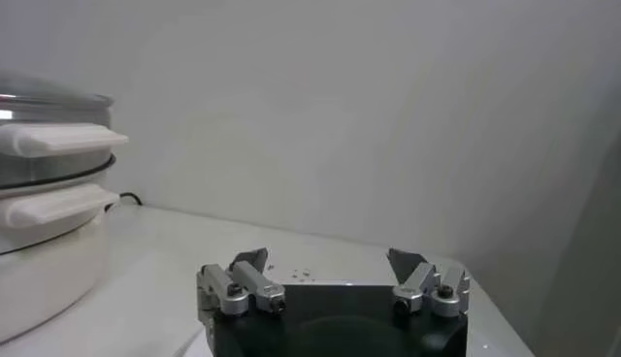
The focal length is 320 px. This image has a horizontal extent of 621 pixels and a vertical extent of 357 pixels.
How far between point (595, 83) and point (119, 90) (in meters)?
0.847

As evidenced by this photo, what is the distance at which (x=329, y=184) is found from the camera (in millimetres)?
597

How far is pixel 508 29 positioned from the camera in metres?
0.510

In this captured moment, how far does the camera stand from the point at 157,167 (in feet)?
2.064

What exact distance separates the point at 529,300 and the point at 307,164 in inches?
20.23

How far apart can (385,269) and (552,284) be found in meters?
0.354

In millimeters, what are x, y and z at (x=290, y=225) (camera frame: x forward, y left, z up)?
(623, 46, -89)

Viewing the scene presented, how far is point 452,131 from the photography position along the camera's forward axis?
554 mm

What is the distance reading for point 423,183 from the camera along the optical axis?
58.0 cm

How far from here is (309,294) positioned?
160 mm

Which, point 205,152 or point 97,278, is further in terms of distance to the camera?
point 205,152

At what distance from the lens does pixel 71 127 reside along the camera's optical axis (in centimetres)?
27.2

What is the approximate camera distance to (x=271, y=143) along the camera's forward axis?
59.4 cm

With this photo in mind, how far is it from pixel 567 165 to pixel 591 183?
56 millimetres

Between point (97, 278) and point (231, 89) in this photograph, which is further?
point (231, 89)

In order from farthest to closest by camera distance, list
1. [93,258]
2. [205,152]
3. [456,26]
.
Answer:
[205,152]
[456,26]
[93,258]

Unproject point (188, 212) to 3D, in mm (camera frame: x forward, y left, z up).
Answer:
(639, 253, -67)

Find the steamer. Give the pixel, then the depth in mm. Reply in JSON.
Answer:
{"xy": [39, 208], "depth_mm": 251}
